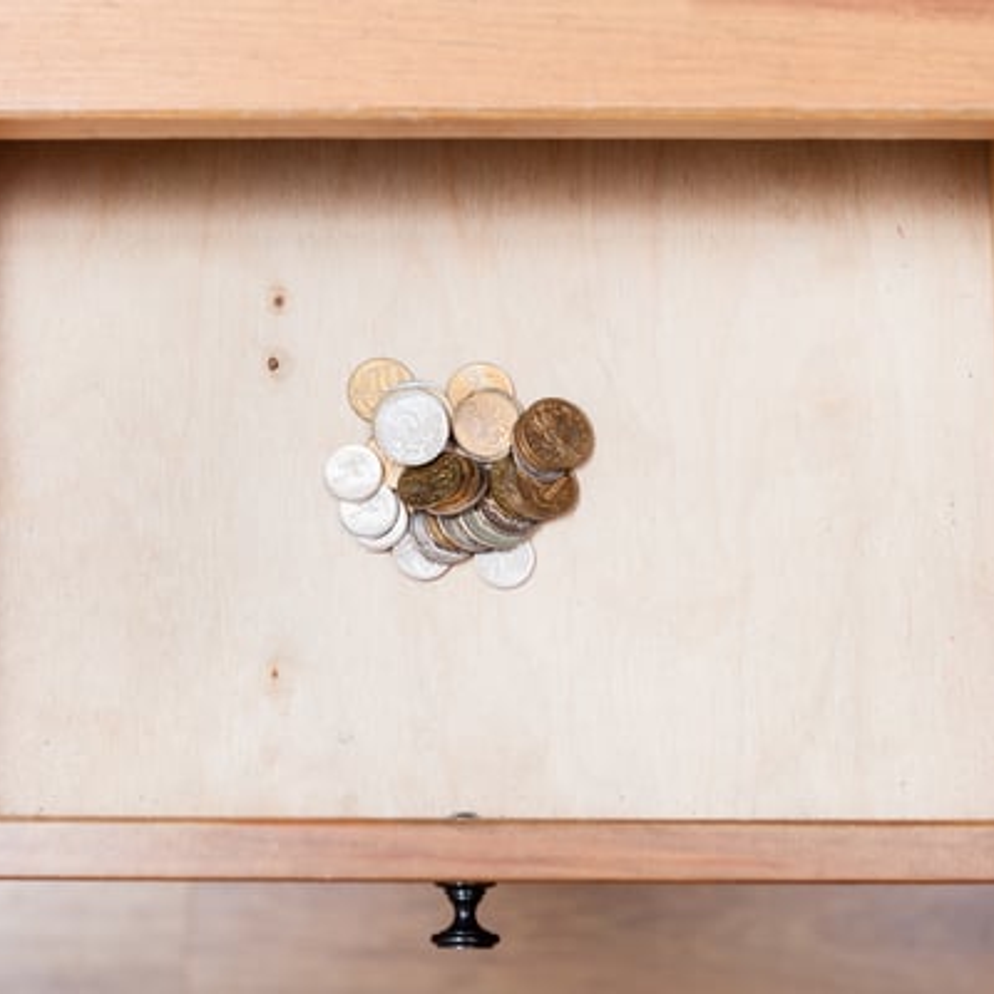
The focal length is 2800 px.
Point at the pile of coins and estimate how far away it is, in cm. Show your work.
Pixel: (455, 470)
Endpoints: (329, 458), (580, 485)
Size in pixels = √((580 − 329)² + (485 − 458)²) = 252 px
Real size ≈ 7.8 cm
Depth = focal length × real size ÷ size in pixels = 2800 × 7.8 ÷ 252 = 86.7 cm
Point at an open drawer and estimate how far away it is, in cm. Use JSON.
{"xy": [572, 709], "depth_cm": 86.3}
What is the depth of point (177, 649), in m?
0.861
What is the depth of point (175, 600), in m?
0.863
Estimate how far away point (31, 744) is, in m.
0.856
